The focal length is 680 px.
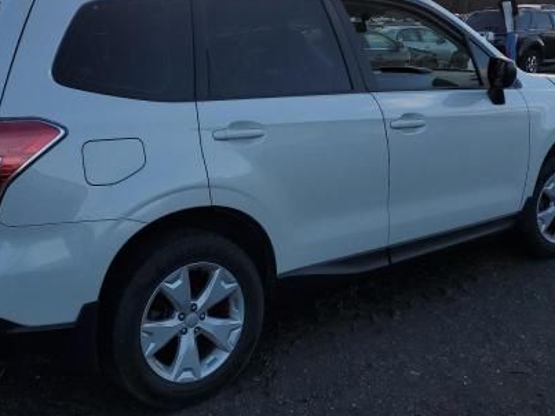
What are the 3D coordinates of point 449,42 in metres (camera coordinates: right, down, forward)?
(0.98, -0.95, 3.93)

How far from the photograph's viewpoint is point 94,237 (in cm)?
246

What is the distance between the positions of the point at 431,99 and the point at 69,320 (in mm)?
2153

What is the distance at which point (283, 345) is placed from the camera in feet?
11.6

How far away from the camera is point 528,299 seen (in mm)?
4038

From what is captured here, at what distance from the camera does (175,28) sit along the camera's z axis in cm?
281

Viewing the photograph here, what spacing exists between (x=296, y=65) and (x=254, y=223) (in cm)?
78

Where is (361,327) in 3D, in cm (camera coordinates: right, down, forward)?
(45, 64, 374)

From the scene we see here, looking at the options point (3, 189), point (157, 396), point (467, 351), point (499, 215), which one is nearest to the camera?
point (3, 189)

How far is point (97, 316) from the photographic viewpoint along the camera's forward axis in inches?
101

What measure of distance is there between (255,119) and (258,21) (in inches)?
20.6

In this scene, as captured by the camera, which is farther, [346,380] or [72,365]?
[346,380]

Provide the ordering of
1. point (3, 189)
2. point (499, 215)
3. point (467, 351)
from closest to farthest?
1. point (3, 189)
2. point (467, 351)
3. point (499, 215)

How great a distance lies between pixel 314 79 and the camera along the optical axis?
125 inches

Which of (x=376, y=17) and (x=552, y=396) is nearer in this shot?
(x=552, y=396)

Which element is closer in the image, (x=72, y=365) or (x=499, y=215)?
(x=72, y=365)

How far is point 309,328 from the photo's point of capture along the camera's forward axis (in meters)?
3.73

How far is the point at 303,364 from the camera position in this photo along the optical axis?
334cm

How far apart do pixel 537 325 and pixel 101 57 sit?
2.64 m

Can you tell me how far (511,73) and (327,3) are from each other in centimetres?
120

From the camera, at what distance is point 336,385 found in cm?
316

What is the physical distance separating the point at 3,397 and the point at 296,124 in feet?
5.94

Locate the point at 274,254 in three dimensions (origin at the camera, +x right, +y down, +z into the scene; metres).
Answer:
(-0.01, 0.21, 3.06)
